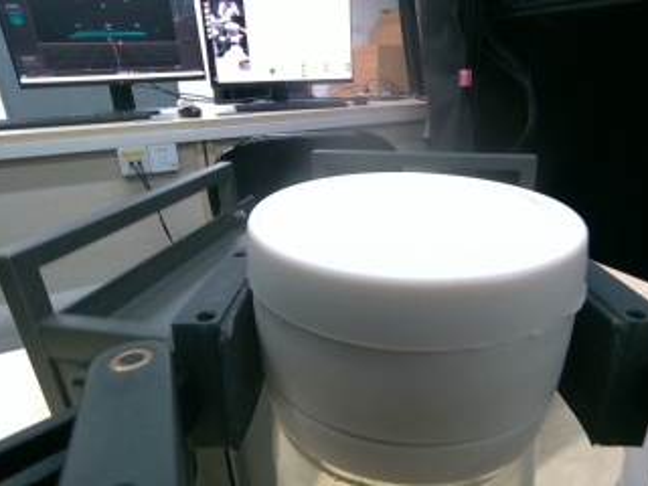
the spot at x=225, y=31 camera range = 1.7 m
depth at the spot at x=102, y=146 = 1.4 m
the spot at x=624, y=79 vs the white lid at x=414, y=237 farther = the spot at x=624, y=79
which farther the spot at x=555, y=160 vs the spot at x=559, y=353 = the spot at x=555, y=160
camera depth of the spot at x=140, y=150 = 1.4 m
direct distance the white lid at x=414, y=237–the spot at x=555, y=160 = 1.6 m
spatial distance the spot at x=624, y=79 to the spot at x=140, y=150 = 1.5 m
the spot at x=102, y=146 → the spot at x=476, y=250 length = 1.5 m
